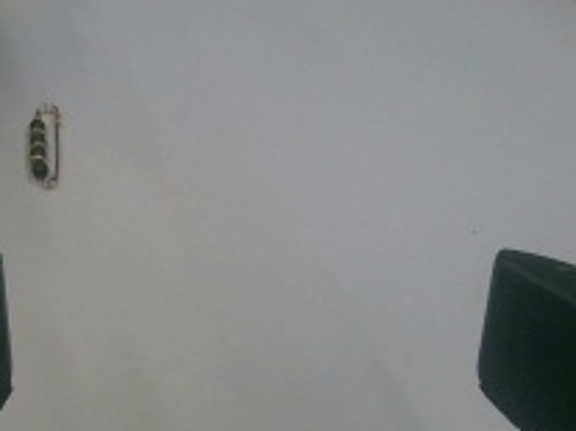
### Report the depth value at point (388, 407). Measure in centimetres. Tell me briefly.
It's roughly 23.5 centimeters from the lens.

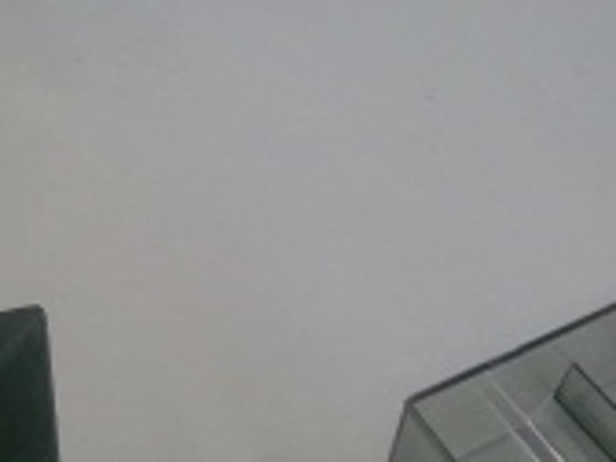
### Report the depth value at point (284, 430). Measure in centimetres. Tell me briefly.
It's roughly 22.3 centimeters from the lens.

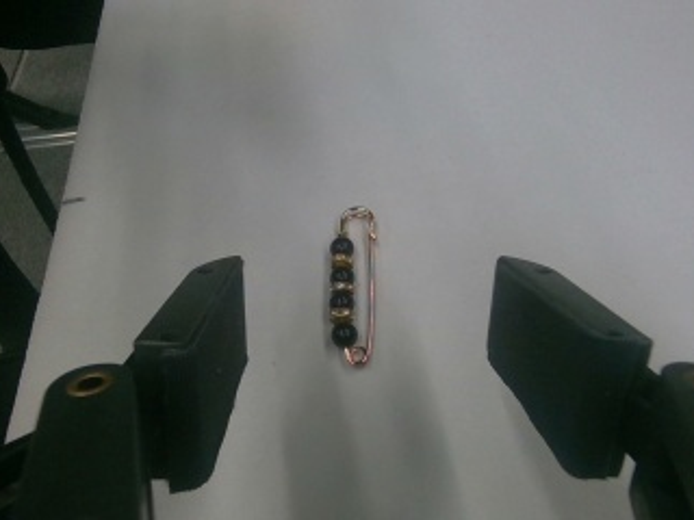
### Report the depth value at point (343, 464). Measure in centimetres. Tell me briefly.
It's roughly 12.3 centimeters from the lens.

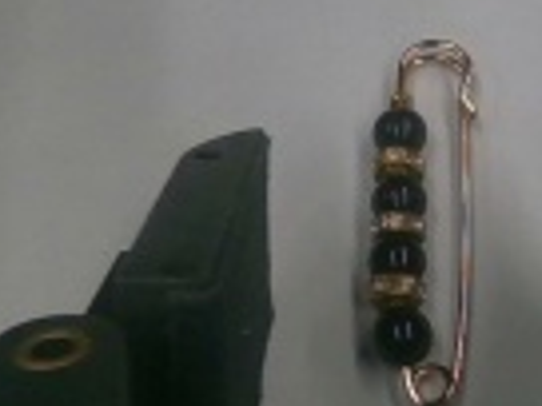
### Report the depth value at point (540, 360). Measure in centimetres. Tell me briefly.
It's roughly 11.2 centimeters from the lens.

